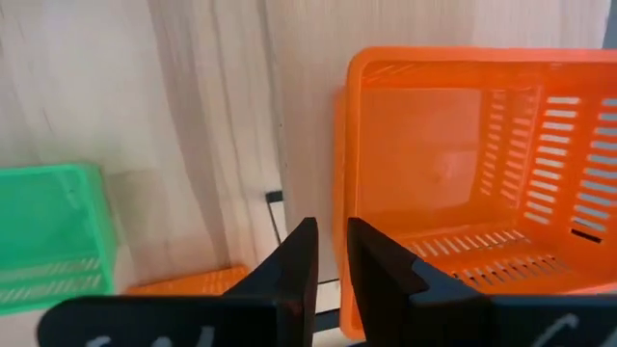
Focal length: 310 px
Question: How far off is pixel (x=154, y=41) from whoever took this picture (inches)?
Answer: 10 inches.

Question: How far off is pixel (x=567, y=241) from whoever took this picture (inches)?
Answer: 8 inches.

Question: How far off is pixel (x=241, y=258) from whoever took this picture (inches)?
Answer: 13 inches.

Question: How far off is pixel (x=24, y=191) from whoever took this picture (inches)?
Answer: 11 inches.

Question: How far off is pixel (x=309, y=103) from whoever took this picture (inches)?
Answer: 7 inches.

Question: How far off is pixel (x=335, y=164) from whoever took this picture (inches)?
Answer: 7 inches.

